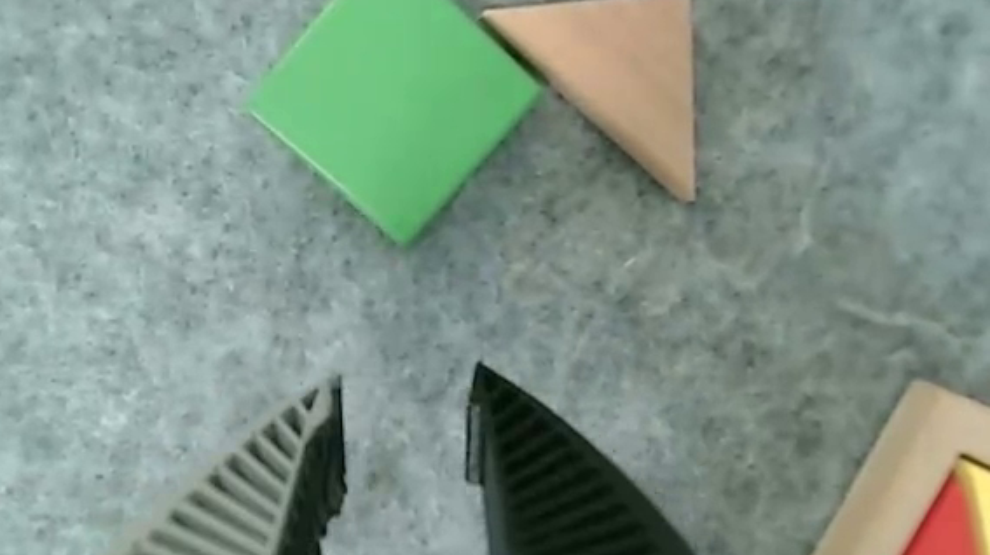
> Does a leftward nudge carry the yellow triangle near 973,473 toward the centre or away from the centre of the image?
Toward the centre.
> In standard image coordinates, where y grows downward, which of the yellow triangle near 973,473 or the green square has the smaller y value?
The green square.
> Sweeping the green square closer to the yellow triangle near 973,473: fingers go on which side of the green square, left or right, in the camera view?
Left.
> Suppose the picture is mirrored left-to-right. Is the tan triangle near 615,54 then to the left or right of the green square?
Left.
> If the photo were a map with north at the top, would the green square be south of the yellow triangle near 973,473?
No.
